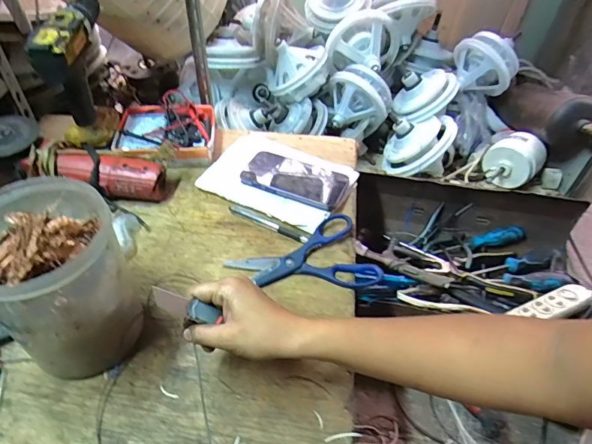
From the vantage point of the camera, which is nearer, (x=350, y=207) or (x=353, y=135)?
(x=350, y=207)

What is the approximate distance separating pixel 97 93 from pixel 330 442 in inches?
37.30

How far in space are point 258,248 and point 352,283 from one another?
0.138 meters

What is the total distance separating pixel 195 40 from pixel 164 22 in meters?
0.114

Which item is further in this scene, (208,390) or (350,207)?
(350,207)

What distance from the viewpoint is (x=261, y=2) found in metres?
0.895

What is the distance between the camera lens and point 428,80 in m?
0.914

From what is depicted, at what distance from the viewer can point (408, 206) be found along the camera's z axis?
2.955ft

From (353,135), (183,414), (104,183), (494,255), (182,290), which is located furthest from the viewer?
(353,135)

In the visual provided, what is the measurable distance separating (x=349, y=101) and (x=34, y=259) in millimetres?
700

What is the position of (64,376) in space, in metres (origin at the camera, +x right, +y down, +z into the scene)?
(-0.255, 0.170, 0.455)

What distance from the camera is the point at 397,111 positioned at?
0.938 m

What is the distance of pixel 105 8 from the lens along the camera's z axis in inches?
29.06

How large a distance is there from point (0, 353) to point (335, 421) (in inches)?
15.05

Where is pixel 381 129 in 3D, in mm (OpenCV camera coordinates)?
(199, -216, 1000)

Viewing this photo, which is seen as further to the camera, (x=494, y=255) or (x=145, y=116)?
(x=494, y=255)

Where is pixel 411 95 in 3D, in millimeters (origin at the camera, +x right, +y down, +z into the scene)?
(246, -271, 920)

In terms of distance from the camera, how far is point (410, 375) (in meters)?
0.384

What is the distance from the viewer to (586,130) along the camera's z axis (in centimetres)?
77.7

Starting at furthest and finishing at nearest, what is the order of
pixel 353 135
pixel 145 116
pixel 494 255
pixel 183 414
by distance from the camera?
pixel 353 135, pixel 494 255, pixel 145 116, pixel 183 414

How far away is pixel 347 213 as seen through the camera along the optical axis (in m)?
0.647

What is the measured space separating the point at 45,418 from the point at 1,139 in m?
0.400

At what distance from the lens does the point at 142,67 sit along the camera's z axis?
0.987m
